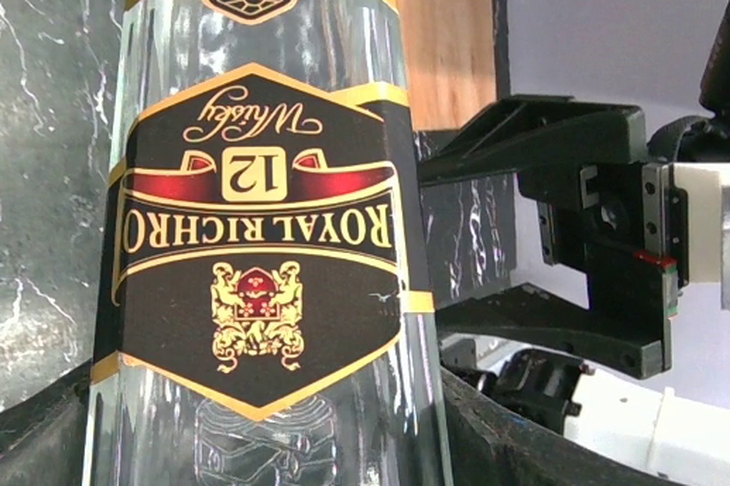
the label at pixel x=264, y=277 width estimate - 0.057 metres
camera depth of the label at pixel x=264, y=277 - 0.104 metres
